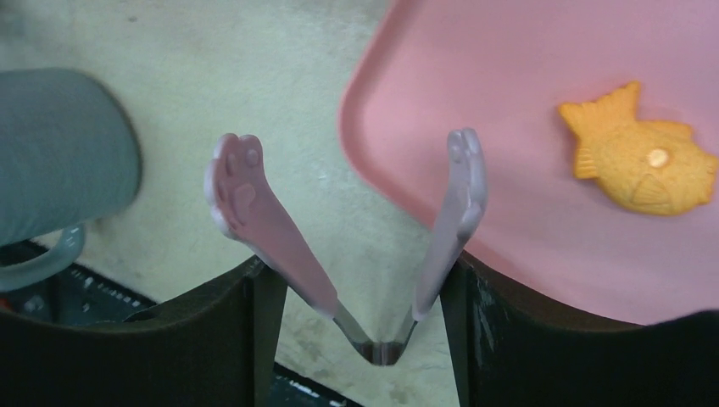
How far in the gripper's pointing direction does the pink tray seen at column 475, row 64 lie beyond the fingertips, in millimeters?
The pink tray seen at column 475, row 64: 68mm.
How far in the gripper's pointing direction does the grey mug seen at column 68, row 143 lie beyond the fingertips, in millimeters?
The grey mug seen at column 68, row 143: 74mm.
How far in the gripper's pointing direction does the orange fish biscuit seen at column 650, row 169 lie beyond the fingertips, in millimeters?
The orange fish biscuit seen at column 650, row 169: 16mm.
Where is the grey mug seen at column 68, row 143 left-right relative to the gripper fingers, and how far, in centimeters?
Roughly 16.5cm to the left for the grey mug seen at column 68, row 143.
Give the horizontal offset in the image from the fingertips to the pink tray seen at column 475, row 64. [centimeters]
Looks like 4.9cm to the right.
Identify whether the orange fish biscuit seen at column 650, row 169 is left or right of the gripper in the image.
Right, judging by the image.
